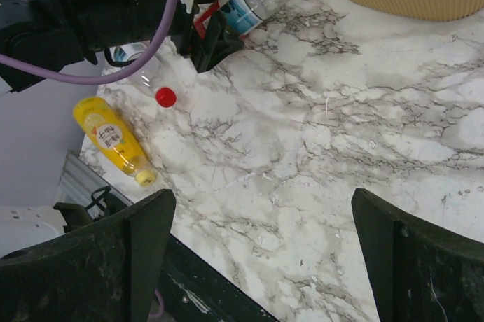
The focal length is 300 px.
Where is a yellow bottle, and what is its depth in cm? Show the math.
Location: (111, 136)
Edges: (103, 152), (129, 130)
Size in pixels = √((129 − 103)² + (152 − 130)²) = 34 px
Physical size ≈ 6.1 cm
Distance from the camera = focal length × physical size ÷ size in pixels = 300 × 6.1 ÷ 34 = 53.8 cm
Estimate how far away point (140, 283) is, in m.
0.110
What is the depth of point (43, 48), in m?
0.279
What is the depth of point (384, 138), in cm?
36.5
